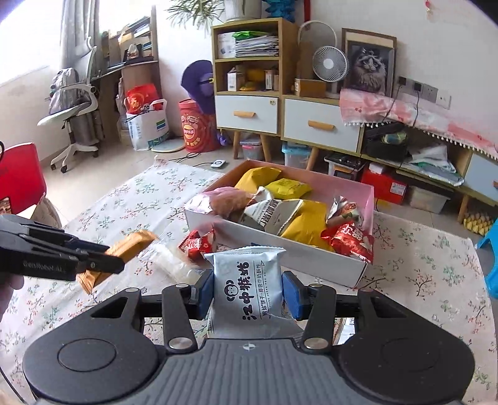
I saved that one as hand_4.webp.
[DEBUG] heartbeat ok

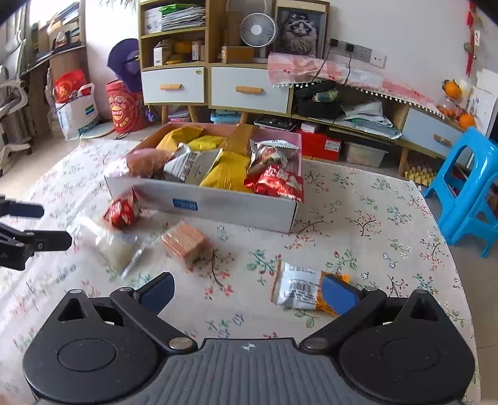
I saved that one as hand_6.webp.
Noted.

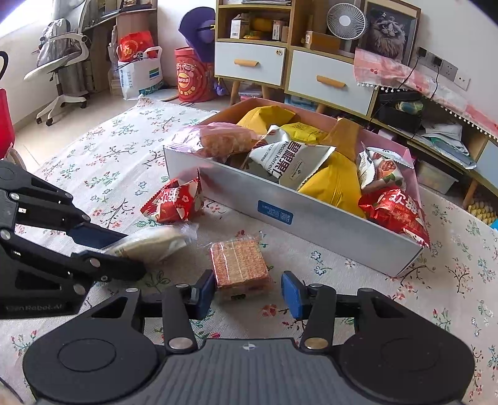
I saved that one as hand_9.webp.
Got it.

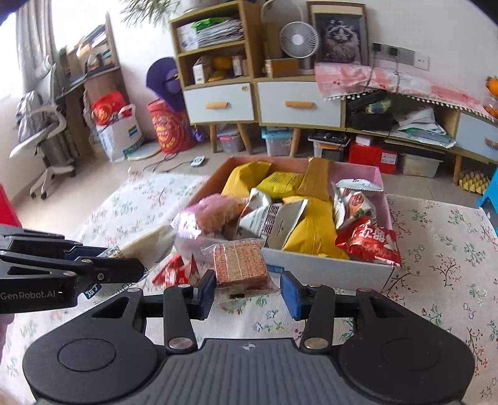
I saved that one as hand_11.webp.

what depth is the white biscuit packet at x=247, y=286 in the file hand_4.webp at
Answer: about 0.13 metres
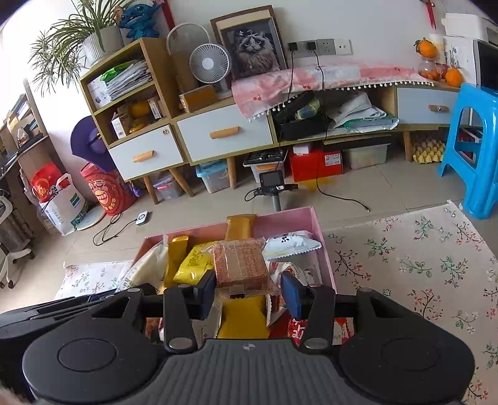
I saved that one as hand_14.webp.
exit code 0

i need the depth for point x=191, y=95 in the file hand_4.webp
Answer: about 1.18 metres
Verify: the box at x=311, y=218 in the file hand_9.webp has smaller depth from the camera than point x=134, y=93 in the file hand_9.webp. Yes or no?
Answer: yes
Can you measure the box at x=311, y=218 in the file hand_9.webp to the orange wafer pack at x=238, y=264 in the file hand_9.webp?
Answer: about 0.07 metres
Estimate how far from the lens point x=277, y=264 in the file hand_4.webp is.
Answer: about 0.14 metres
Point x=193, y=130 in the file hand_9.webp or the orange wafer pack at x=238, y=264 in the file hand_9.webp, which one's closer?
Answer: the orange wafer pack at x=238, y=264 in the file hand_9.webp
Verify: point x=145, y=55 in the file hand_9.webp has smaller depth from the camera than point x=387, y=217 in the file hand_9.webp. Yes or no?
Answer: no
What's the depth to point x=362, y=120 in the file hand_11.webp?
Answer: about 0.82 metres
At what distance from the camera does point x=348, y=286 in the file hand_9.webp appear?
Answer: about 0.17 metres
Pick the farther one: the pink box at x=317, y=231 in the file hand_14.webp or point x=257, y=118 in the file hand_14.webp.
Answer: point x=257, y=118 in the file hand_14.webp
